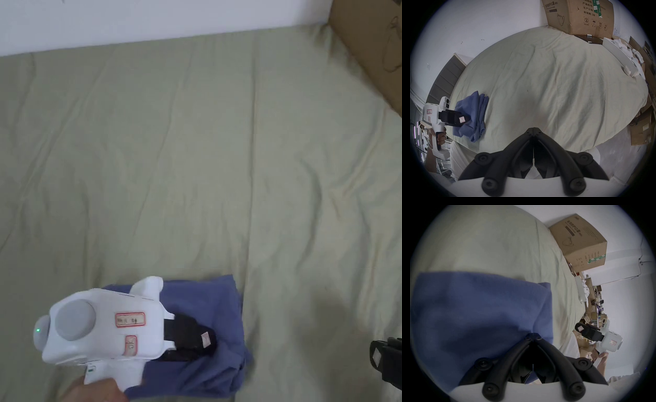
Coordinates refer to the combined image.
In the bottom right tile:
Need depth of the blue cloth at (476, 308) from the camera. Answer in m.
Around 0.078 m.
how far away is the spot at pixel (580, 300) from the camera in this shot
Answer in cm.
It's 59.1 cm away.
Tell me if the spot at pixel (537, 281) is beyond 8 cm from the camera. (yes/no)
yes
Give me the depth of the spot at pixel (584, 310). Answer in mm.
Around 763 mm.
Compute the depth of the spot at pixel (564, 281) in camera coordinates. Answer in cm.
35.0 cm.
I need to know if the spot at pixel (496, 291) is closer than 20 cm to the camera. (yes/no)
yes
